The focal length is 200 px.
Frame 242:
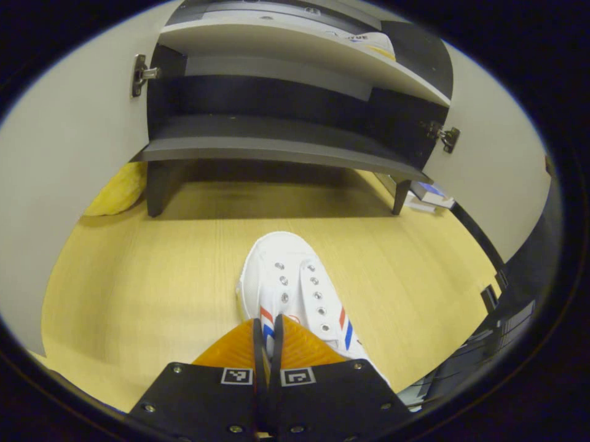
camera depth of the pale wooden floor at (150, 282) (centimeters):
13.7
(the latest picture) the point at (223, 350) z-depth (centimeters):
7.9
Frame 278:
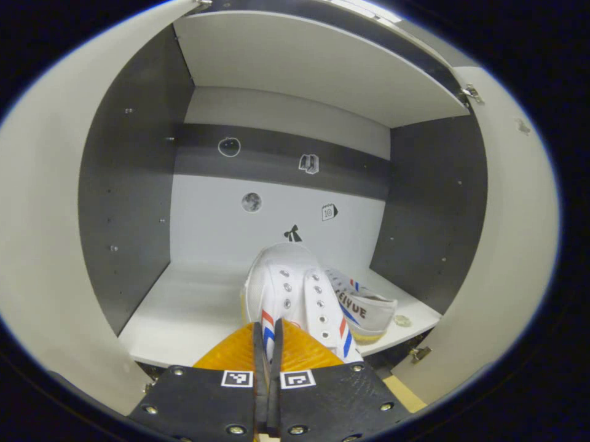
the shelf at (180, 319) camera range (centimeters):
26.1
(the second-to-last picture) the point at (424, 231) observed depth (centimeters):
31.8
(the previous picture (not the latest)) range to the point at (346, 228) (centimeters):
26.5
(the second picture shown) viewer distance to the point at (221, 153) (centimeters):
45.2
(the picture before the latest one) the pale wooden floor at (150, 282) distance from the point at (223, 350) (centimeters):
11.3
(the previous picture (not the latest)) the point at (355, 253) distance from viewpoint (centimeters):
23.2
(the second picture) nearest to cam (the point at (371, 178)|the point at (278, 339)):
point at (278, 339)
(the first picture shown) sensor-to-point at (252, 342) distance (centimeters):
9.1
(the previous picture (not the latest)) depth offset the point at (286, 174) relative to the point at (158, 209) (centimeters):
14.1
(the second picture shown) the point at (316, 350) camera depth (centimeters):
8.4
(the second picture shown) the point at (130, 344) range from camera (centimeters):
15.3
